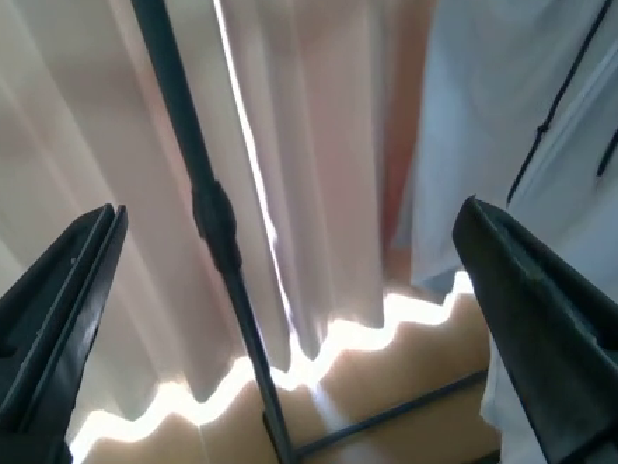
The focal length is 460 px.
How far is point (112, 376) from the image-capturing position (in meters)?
0.86

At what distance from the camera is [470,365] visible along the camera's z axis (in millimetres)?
1073

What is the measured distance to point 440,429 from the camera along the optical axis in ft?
3.25

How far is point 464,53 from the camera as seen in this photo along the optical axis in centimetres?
51.5

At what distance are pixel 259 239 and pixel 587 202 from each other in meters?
0.45

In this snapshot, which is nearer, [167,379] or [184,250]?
[184,250]

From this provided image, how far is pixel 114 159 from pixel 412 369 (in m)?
0.82

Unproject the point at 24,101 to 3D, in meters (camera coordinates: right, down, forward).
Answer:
(-0.317, -0.146, 0.469)

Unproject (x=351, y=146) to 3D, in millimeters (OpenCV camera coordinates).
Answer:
(60, -128, 690)

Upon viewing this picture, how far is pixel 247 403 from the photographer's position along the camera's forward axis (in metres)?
1.03

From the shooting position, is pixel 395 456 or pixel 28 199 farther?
pixel 395 456

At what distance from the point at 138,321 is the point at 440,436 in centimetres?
67.1

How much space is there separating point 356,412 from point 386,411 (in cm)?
6.4

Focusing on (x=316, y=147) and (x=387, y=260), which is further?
(x=387, y=260)

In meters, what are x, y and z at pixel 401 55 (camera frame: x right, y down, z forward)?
(0.125, -0.245, 0.644)

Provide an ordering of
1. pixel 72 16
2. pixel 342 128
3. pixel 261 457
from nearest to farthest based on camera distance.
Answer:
pixel 72 16, pixel 342 128, pixel 261 457

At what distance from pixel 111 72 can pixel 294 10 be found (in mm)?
223

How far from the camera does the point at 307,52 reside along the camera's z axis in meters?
0.57

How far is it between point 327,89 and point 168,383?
2.324ft

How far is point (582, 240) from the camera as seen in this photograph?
40.5 cm

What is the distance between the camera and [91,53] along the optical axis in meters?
0.47

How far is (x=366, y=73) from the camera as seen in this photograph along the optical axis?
0.61 m

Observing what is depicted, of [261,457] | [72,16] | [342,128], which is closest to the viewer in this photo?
[72,16]
